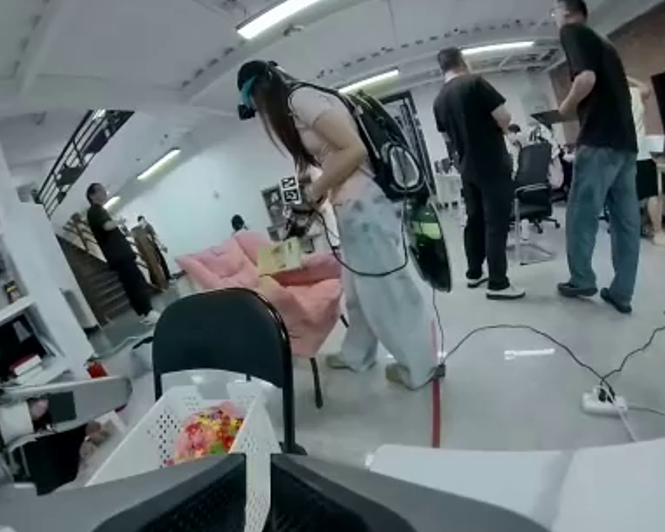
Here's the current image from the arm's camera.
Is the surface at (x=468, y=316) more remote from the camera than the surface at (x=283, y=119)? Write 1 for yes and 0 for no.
1
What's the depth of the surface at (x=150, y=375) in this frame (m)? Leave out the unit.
1.75
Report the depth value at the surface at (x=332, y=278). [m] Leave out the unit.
1.48
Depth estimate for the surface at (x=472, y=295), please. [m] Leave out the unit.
1.93
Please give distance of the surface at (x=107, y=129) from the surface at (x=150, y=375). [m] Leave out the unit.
4.59
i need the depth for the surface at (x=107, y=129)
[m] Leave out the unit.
3.52
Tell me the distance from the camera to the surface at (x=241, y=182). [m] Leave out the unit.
4.39
